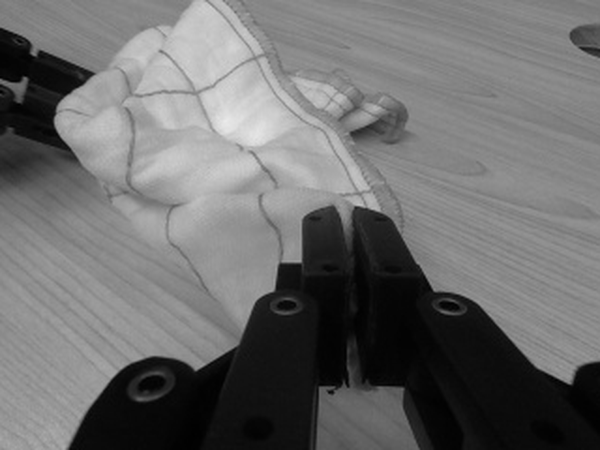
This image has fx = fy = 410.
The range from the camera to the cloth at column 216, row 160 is 6.1 inches.
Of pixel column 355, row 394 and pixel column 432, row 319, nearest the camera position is pixel column 432, row 319.
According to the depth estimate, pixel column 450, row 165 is 7.9 inches from the camera.
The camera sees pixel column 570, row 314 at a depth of 6.0 inches.
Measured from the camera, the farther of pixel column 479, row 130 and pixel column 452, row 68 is pixel column 452, row 68.
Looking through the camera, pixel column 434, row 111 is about 9.0 inches away.
